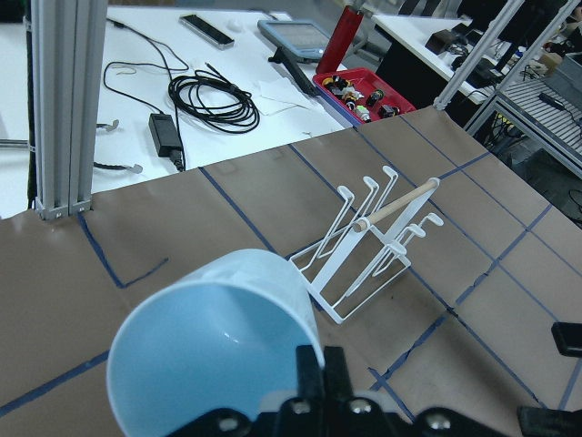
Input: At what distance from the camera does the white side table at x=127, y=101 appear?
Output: Somewhere near 93.7 cm.
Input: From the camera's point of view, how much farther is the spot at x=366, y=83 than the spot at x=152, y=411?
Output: Around 127.0 cm, I think.
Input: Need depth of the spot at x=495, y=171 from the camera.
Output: 125.8 cm.
